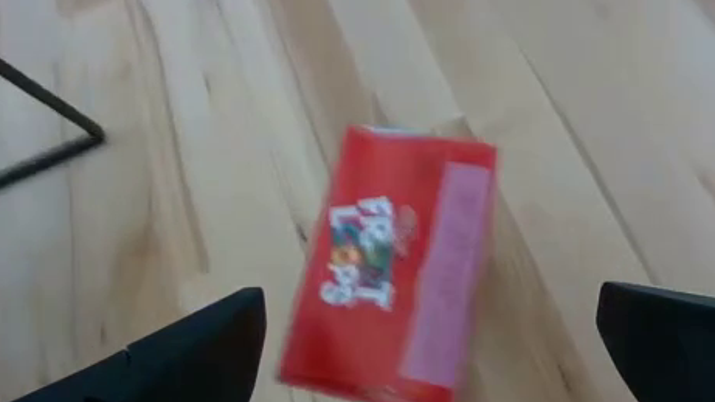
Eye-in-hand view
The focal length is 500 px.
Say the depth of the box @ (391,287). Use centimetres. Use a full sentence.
The z-distance from the camera to the box @ (391,287) is 12.4 cm.
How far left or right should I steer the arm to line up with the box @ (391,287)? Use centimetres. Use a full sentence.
The sideways correction needed to align the end effector with the box @ (391,287) is 0.9 cm left.
